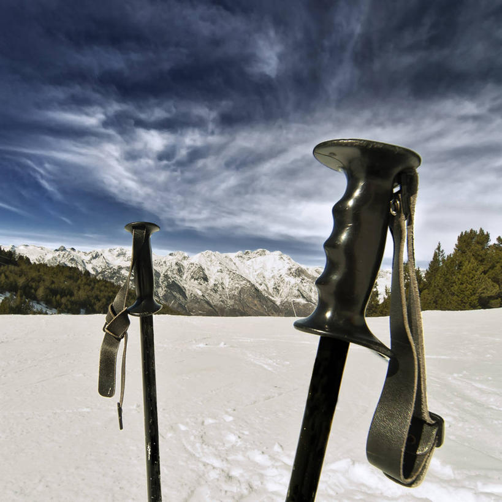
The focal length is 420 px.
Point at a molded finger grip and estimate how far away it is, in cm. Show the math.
Location: (357, 236)
Endpoints: (340, 338), (371, 141)
Apparent size = sqrt((371 - 340)^2 + (338 - 141)^2) = 199 px
Actual size ≈ 13.4 cm
Distance from the camera = focal length * actual size / apparent size = 420 * 13.4 / 199 = 28.3 cm
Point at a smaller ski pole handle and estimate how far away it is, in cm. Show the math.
Location: (143, 270)
Endpoints: (142, 221), (144, 314)
Apparent size = sqrt((144 - 142)^2 + (314 - 221)^2) = 93 px
Actual size ≈ 11.3 cm
Distance from the camera = focal length * actual size / apparent size = 420 * 11.3 / 93 = 51.0 cm
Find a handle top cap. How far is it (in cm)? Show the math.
Location: (363, 149)
Endpoints: (313, 151), (418, 155)
Apparent size = sqrt((418 - 313)^2 + (155 - 151)^2) = 105 px
Actual size ≈ 7.1 cm
Distance from the camera = focal length * actual size / apparent size = 420 * 7.1 / 105 = 28.4 cm
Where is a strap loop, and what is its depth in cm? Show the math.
Location: (407, 365)
Endpoints: (405, 174), (405, 485)
Apparent size = 485 - 174 = 311 px
Actual size ≈ 21.0 cm
Distance from the camera = focal length * actual size / apparent size = 420 * 21.0 / 311 = 28.4 cm
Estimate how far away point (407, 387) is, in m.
0.274
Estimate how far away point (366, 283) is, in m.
0.280
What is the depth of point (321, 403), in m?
0.277
